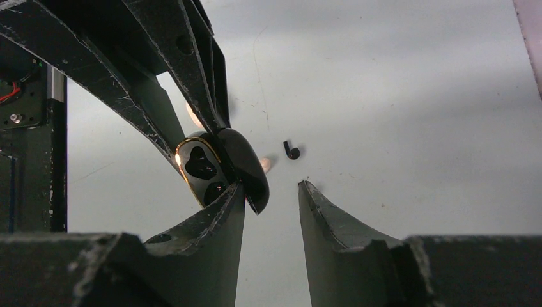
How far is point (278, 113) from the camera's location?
40.7 centimetres

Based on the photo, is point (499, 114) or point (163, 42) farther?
point (499, 114)

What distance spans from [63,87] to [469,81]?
63.1 centimetres

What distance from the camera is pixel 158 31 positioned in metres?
0.117

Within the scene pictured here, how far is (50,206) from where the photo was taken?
1.314 ft

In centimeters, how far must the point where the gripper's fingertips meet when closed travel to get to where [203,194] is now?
3.8

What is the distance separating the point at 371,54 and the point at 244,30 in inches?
7.84

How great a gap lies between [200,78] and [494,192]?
0.425 metres

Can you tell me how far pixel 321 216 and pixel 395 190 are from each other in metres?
0.328

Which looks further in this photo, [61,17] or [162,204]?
[162,204]

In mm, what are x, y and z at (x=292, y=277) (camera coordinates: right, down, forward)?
(26, 166, 370)

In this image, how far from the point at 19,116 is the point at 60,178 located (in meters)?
0.115

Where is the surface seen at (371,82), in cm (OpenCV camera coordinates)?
(14.5, -10.8, 40.8)

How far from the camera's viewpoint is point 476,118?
0.392 metres

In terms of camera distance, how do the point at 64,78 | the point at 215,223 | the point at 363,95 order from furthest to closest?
the point at 64,78 > the point at 363,95 > the point at 215,223

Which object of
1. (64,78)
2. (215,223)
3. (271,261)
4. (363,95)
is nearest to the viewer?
(215,223)

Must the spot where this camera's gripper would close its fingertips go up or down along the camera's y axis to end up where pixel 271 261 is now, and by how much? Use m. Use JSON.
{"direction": "down", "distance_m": 0.129}

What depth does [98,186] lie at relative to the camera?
40.4 cm

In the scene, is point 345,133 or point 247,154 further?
point 345,133

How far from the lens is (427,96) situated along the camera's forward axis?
1.313ft

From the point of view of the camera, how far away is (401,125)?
396mm

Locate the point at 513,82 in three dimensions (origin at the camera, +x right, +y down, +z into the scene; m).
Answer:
(0.351, -0.105, 0.397)

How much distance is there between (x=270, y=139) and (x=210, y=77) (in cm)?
25.5

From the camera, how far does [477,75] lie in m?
0.402

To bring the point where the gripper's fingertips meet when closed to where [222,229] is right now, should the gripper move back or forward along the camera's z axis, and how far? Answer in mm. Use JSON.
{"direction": "back", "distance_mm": 67}

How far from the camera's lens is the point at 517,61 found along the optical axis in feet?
1.318

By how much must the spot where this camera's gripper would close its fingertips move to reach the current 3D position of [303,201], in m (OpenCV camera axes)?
(0.014, 0.005, -0.022)
